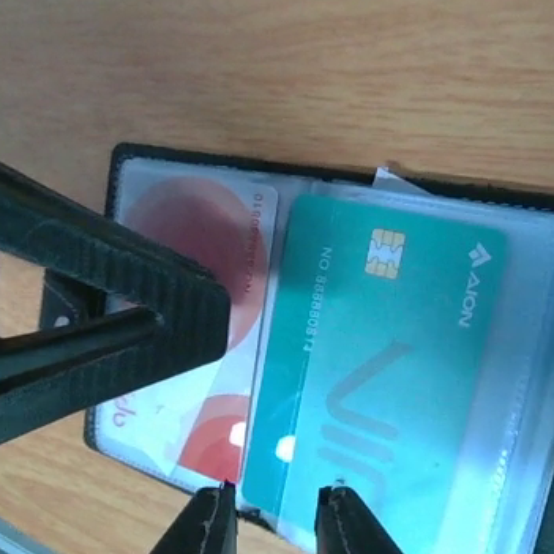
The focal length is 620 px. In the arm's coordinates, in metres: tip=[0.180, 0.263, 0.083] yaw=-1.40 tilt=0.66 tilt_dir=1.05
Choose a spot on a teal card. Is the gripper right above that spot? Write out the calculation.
Teal card: at (387, 289)
Spot straight below the gripper: (407, 434)
Error right in the picture ≈ -0.004 m
Error up in the picture ≈ 0.034 m
Picture right, in the arm's axes = (cos(yaw), sin(yaw)) = (cos(-1.40), sin(-1.40)) = (0.170, -0.985)
Picture up, in the arm's axes = (-sin(yaw), cos(yaw)) = (0.985, 0.170)
Move = error right * picture right + error up * picture up = -0.004 * (0.170, -0.985) + 0.034 * (0.985, 0.170) = (0.033, 0.010) m
New position = tip + move = (0.180, 0.263) + (0.033, 0.010) = (0.213, 0.273) m
Distance to move = sqrt(0.033^2 + 0.010^2) = 0.034 m
Lined up (within 0.02 m)? 0.034 >= 0.02, so no
